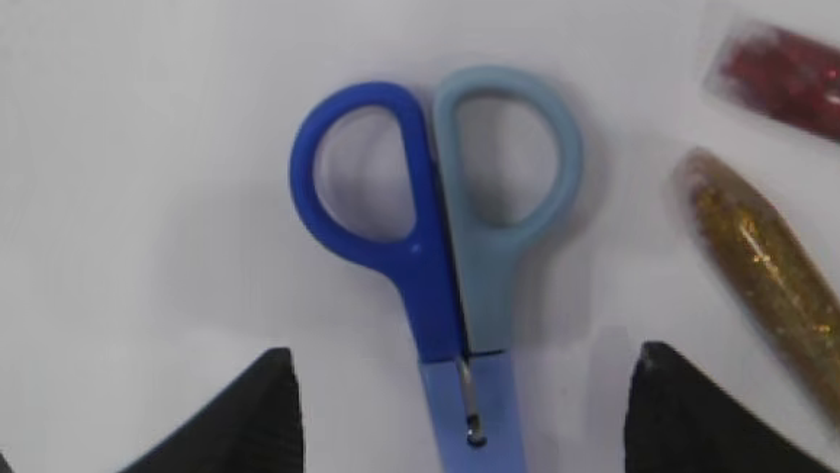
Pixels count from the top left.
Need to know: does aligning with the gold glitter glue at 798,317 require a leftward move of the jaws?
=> no
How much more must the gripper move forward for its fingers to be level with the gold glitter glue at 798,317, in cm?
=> around 0.8 cm
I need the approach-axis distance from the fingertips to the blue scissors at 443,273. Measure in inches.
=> around 0.7 in
